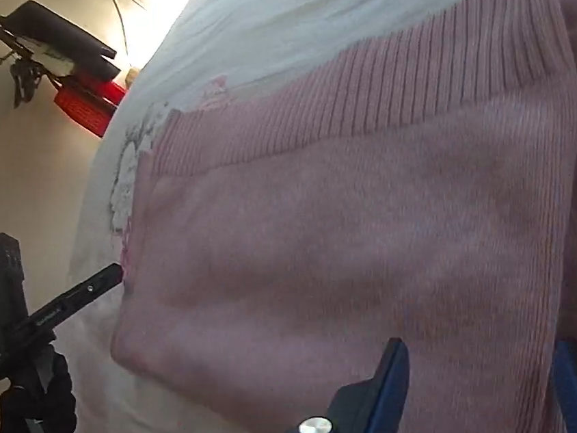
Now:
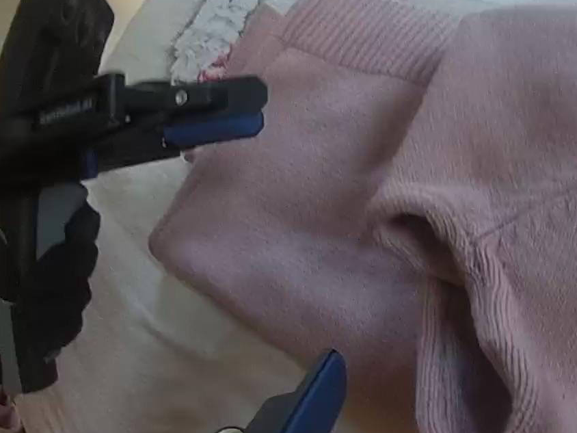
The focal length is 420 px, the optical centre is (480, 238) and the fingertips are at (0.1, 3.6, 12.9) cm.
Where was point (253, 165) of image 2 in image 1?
[155, 275]
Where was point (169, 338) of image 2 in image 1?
[149, 425]
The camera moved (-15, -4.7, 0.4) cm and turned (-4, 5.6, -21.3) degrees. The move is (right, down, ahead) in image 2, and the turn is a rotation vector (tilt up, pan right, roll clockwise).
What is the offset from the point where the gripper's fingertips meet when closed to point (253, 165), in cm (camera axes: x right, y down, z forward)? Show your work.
Same point in image 1: (155, 275)
Lens distortion: too large to triangulate
Estimated depth ≈ 27.3 cm
Right of the camera ≈ -16.6 cm
Down from the camera ≈ -5.3 cm
Offset = (right, down, depth) − fingertips = (-16.6, -5.3, 27.3) − (0.1, 3.6, 12.9) = (-16.7, -8.9, 14.4) cm
Between the fingers? no
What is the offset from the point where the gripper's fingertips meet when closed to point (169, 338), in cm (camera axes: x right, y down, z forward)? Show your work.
Same point in image 1: (149, 425)
Lens distortion: too large to triangulate
Estimated depth ≈ 24.7 cm
Right of the camera ≈ -23.4 cm
Down from the camera ≈ 7.5 cm
Offset = (right, down, depth) − fingertips = (-23.4, 7.5, 24.7) − (0.1, 3.6, 12.9) = (-23.5, 3.9, 11.8) cm
Between the fingers? no
